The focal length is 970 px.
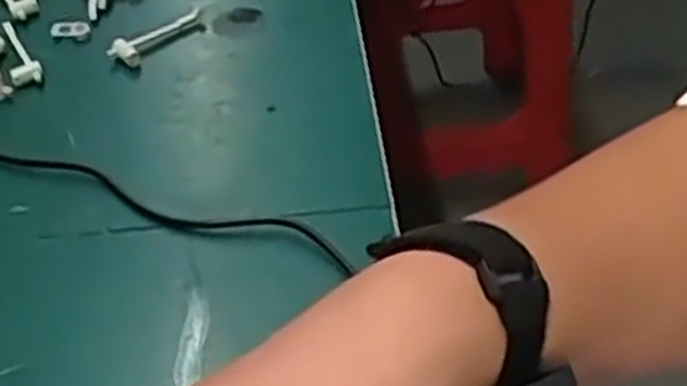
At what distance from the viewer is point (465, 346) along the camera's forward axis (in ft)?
0.942

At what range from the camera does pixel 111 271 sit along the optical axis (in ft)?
1.575

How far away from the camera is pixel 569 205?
0.385 metres

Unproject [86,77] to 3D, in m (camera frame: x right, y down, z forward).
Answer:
(-0.158, -0.070, 0.599)

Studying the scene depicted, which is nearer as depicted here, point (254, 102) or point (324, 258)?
point (324, 258)

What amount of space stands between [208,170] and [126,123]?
0.058m

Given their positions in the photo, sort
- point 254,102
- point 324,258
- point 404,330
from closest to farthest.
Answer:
point 404,330 < point 324,258 < point 254,102

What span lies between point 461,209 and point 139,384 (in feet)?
3.474

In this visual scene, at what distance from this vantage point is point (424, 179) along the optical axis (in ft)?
4.655

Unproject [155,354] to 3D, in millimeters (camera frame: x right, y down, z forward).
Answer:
(-87, 75, 441)

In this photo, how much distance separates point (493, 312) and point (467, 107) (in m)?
1.588

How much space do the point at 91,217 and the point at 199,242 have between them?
0.202 feet

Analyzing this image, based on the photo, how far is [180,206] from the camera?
54.2 centimetres

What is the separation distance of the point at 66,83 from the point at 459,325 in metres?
0.384

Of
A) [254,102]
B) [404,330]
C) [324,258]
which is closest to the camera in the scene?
[404,330]

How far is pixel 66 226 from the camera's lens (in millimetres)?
503

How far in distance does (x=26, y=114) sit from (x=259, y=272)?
19.6 centimetres

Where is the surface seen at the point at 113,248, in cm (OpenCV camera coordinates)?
(-11.8, 2.9, 49.1)

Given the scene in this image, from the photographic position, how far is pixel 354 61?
1.937 ft

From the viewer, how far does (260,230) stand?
0.495 m

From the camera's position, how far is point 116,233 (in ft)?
1.630

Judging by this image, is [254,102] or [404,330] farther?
[254,102]
